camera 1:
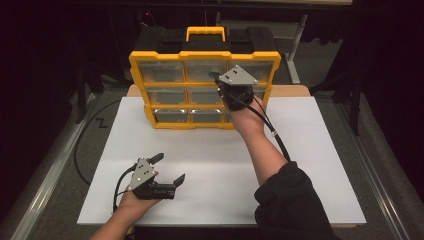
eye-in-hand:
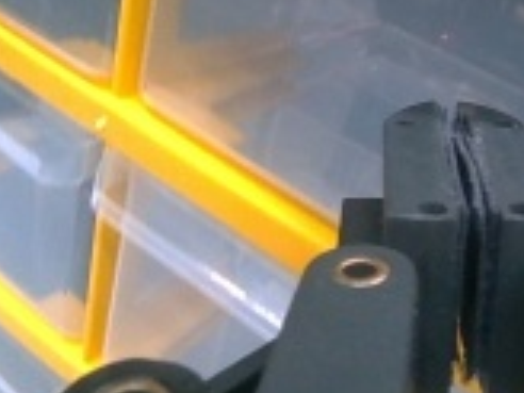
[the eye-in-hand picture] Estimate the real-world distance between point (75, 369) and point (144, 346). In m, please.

Roughly 0.032 m

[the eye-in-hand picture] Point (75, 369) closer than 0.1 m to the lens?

No

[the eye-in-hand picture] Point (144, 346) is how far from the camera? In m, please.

Roughly 0.210 m

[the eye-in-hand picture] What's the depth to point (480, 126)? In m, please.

Roughly 0.104 m

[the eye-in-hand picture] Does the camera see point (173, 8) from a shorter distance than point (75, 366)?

Yes

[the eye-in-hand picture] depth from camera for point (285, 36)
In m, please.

Roughly 0.147 m

